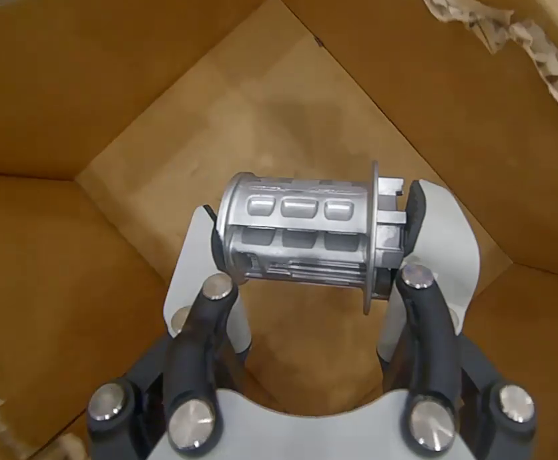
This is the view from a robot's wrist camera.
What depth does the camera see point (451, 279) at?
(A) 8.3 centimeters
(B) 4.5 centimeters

(A)

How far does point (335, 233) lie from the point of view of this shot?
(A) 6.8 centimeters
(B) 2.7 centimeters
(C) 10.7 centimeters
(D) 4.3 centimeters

(C)

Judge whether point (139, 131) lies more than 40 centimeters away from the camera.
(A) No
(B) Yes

(A)

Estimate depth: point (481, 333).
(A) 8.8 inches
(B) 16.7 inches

(A)

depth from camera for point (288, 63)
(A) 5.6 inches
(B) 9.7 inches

(B)

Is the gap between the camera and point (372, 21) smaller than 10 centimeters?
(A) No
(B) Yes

(A)

